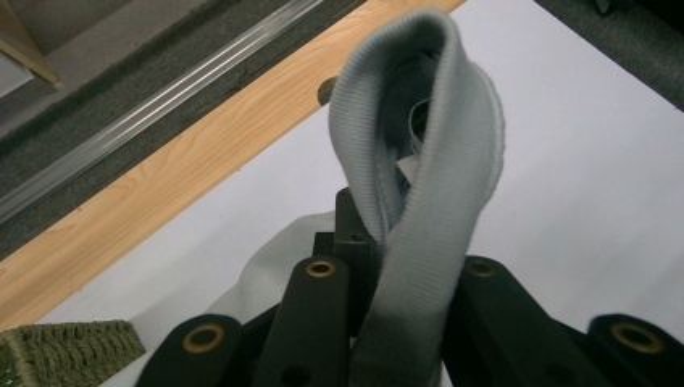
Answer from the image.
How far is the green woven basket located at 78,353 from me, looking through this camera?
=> Roughly 263 mm
